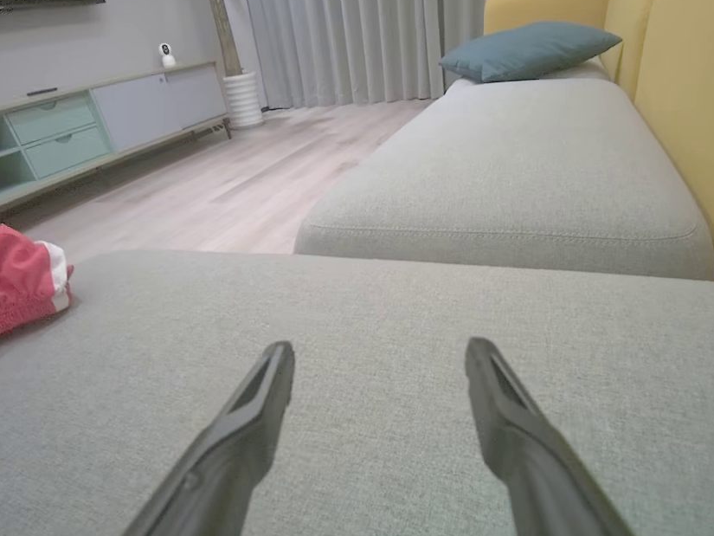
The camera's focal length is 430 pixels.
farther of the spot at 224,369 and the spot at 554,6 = the spot at 554,6
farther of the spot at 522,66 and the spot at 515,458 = the spot at 522,66
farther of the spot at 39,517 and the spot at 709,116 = the spot at 709,116
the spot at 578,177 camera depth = 582 millimeters
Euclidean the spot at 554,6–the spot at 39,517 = 2891 millimeters
